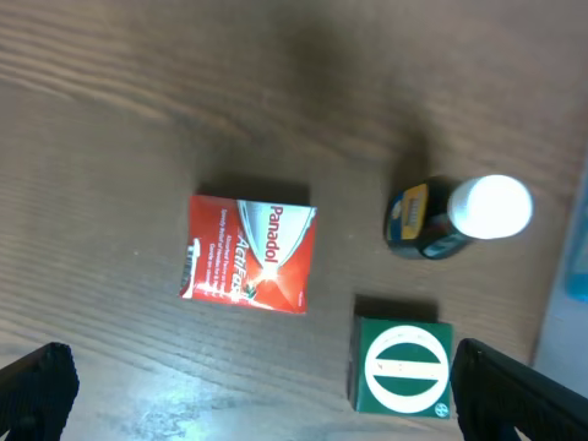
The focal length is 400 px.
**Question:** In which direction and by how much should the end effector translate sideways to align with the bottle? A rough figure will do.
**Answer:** Right 104 mm.

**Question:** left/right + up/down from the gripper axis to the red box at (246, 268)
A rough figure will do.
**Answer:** Left 4 mm / down 69 mm.

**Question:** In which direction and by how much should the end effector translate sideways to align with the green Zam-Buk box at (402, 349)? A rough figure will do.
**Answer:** Right 100 mm.

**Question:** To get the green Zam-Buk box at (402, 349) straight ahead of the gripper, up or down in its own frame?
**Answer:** Down.

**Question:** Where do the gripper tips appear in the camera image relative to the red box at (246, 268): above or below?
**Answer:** Below.

